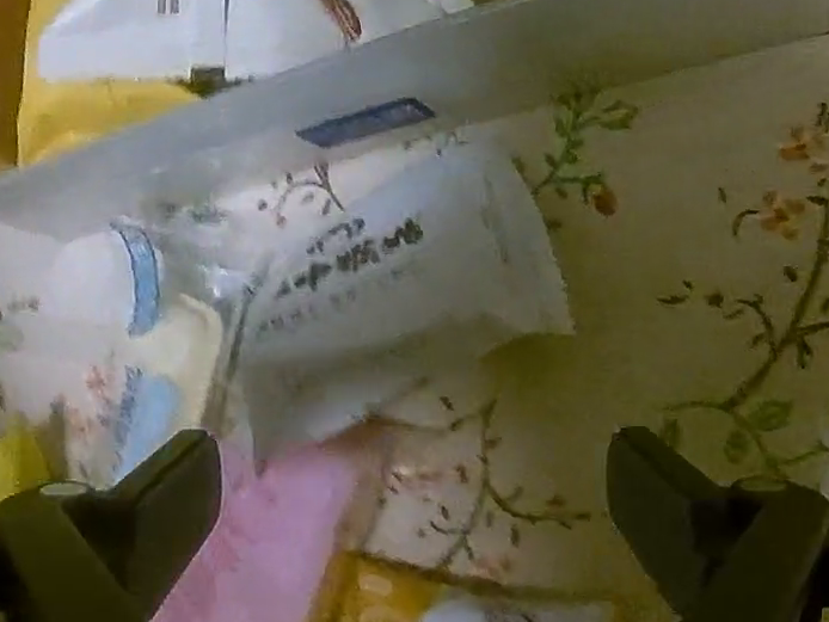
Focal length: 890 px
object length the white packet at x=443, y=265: 0.072 m
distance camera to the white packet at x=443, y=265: 0.178 m
